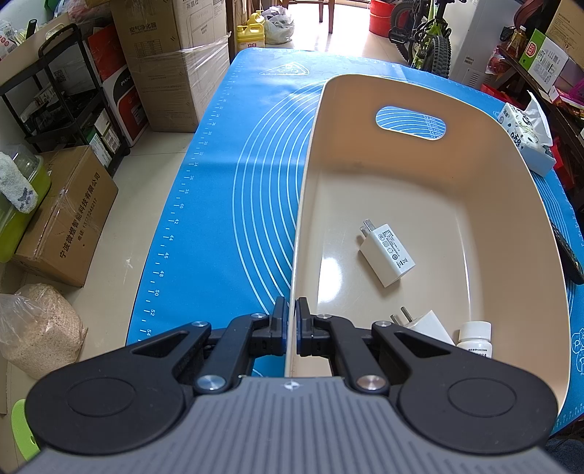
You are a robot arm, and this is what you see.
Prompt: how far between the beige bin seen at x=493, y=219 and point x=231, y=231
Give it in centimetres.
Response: 27.3cm

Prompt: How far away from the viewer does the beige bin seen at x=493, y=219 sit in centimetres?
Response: 22.9cm

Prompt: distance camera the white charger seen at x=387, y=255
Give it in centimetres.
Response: 22.0cm

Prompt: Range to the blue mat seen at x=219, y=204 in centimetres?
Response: 28.1cm

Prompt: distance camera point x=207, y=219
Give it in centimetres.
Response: 27.2cm

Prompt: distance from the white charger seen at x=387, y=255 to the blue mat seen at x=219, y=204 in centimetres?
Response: 17.6cm

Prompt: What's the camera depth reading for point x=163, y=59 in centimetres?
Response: 67.4cm

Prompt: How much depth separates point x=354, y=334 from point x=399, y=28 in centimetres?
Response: 69.6cm

